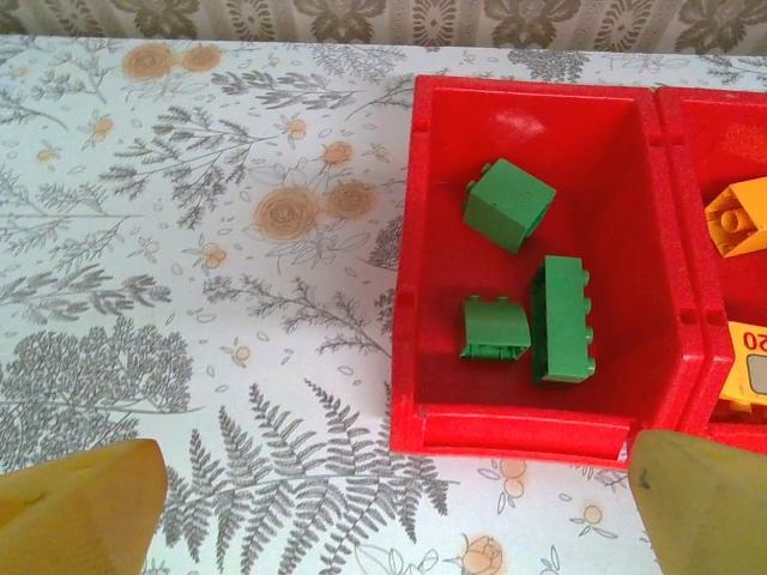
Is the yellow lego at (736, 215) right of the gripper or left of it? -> Should be right.
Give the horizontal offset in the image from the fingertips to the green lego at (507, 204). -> 6.4 cm to the right, roughly.
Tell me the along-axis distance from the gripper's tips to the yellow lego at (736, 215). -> 18.7 cm more.
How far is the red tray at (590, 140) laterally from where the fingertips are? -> 10.7 cm to the right.
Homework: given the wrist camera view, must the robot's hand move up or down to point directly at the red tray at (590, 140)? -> Up, in the camera frame.
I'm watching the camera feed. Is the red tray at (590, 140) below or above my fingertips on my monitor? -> The red tray at (590, 140) appears above the fingertips in the 2D image.
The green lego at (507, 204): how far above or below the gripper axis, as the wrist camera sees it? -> 0.1 cm up relative to the gripper axis.
